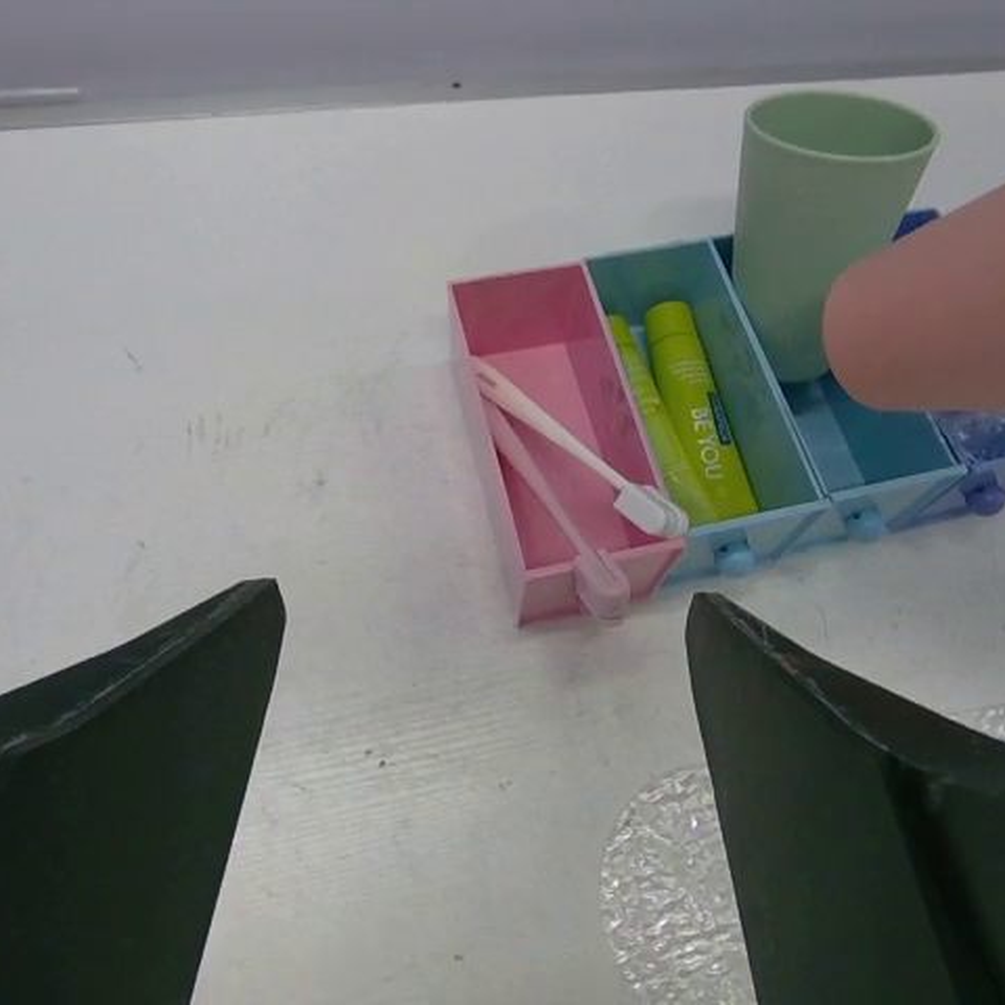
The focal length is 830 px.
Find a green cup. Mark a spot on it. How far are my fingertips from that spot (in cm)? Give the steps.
Where the fingertips would meet: at (481, 606), depth ≈ 14.9 cm
Green cup: at (832, 162), depth ≈ 35.2 cm
Forward = object depth - fingertip depth = 35.2 - 14.9 = 20.3 cm
Right of the fingertips ≈ 14.4 cm
Down from the fingertips ≈ -16.8 cm
Total distance = √(forward² + right² + down²) = √(20.3² + 14.4² + (-16.8)²) = 30.0 cm
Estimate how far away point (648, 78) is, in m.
0.613
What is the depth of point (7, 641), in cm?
39.3
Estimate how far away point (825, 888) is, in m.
0.083
